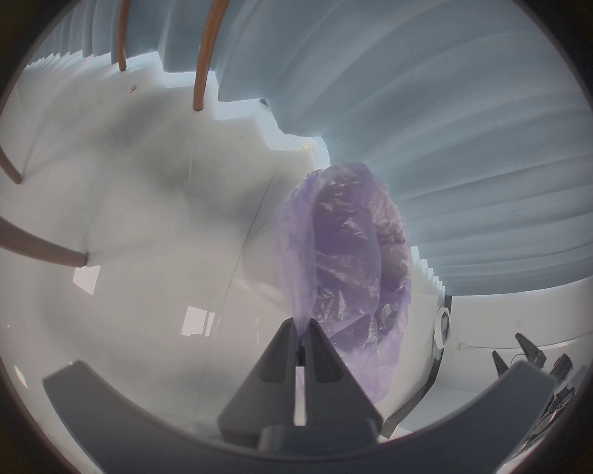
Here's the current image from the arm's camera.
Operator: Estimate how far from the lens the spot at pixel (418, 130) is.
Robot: Approximately 0.251 metres.
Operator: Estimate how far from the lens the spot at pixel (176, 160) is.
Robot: Approximately 0.272 metres.
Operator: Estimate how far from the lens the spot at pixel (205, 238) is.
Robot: Approximately 0.293 metres.
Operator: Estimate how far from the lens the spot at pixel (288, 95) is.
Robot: Approximately 0.300 metres.
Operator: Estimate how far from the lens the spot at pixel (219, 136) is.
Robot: Approximately 0.327 metres.
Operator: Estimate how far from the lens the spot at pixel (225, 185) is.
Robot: Approximately 0.325 metres.
